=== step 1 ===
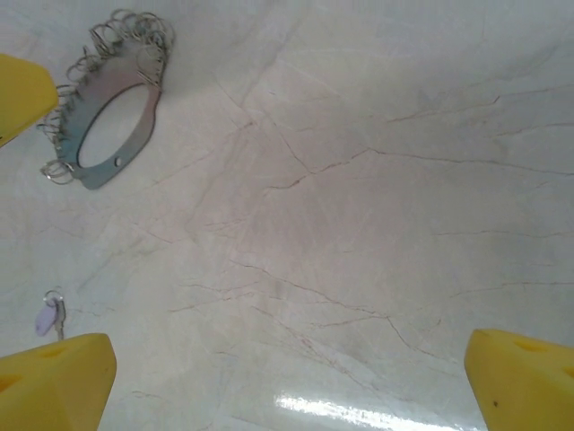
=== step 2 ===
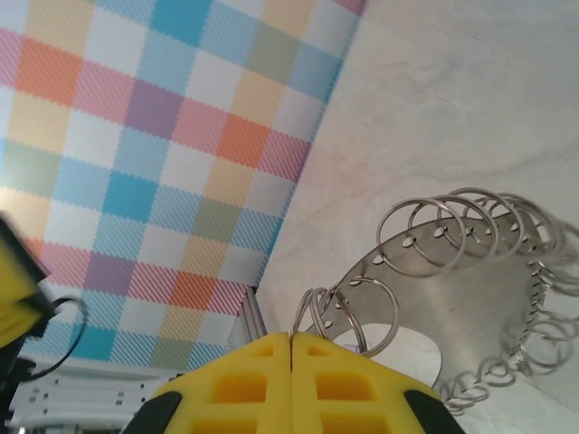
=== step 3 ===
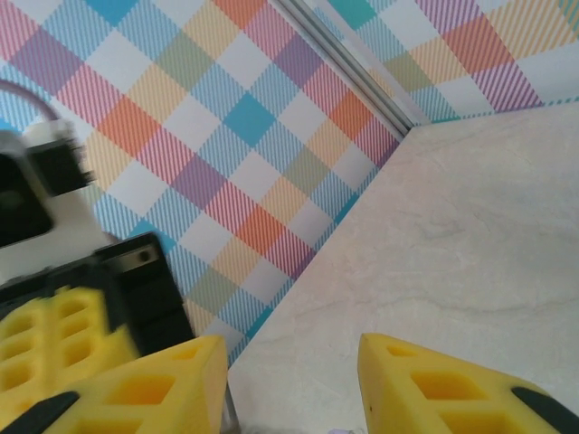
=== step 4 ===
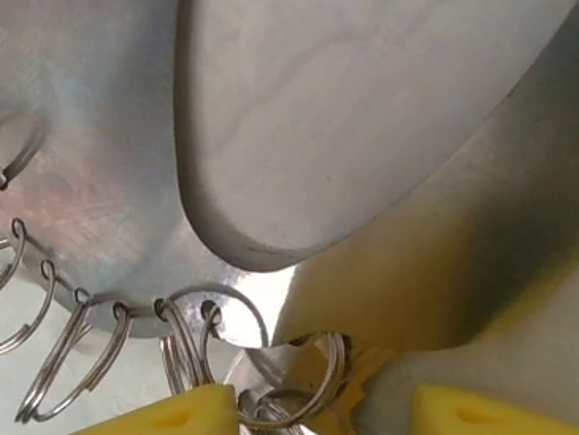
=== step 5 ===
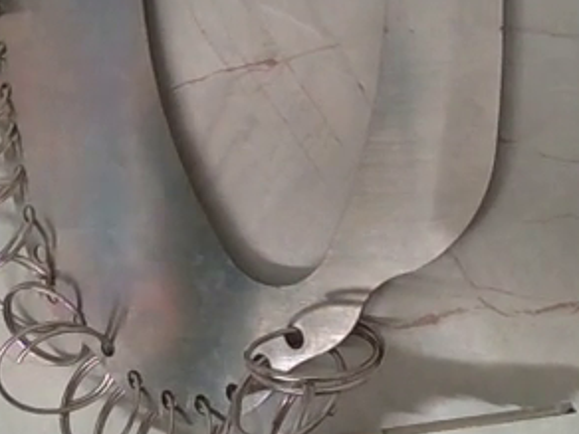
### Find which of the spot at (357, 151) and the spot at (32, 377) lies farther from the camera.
spot at (32, 377)

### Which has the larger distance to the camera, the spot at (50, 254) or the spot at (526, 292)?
spot at (50, 254)

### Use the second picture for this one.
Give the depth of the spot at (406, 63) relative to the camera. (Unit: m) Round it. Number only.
0.45

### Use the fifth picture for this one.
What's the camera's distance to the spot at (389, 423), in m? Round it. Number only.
0.14

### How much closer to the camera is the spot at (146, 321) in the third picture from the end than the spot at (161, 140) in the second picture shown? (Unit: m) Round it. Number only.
0.49

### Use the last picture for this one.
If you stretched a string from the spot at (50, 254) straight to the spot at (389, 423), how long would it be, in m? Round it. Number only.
0.09

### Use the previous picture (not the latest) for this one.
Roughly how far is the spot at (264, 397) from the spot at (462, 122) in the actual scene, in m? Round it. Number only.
0.06

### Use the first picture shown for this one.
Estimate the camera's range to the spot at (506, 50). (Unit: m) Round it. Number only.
0.16

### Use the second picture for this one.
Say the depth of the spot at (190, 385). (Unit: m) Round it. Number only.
0.07

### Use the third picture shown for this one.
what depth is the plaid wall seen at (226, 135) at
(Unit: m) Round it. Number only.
0.77

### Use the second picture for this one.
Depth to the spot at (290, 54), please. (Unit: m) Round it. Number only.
0.68

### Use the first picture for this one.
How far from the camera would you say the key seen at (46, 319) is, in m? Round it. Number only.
0.35

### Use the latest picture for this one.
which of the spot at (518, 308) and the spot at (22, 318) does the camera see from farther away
spot at (22, 318)

